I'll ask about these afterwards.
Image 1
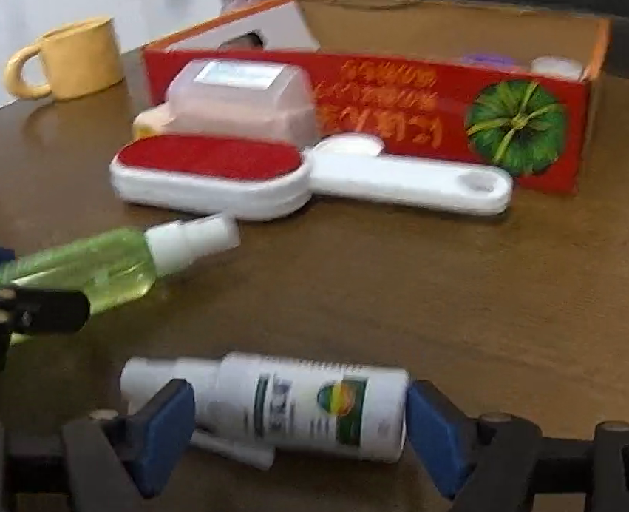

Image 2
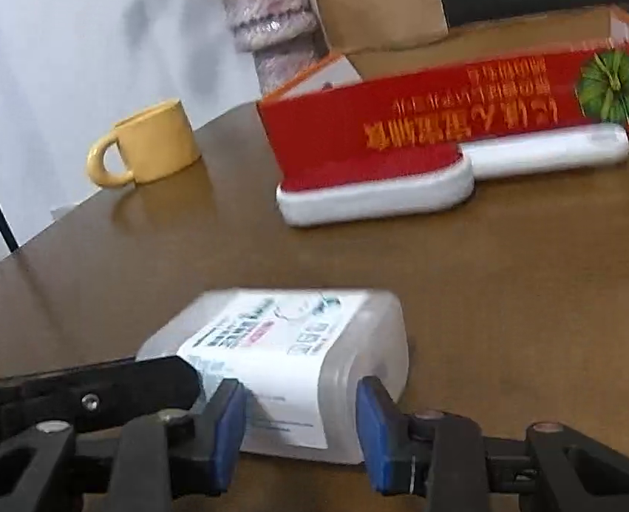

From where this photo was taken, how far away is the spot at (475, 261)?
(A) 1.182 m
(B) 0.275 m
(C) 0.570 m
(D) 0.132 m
(B) 0.275 m
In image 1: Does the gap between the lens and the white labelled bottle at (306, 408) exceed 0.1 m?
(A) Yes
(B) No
(A) Yes
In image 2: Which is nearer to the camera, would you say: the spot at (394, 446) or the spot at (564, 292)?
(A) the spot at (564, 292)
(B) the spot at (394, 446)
(B) the spot at (394, 446)
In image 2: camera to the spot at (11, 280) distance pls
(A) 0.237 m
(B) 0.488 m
(B) 0.488 m
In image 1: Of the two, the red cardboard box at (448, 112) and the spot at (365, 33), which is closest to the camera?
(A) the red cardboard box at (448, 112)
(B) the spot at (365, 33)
(A) the red cardboard box at (448, 112)
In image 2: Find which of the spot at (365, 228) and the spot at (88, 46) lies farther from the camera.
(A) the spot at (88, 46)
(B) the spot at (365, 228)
(A) the spot at (88, 46)
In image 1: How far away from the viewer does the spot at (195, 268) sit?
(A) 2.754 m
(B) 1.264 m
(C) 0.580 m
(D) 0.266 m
(D) 0.266 m
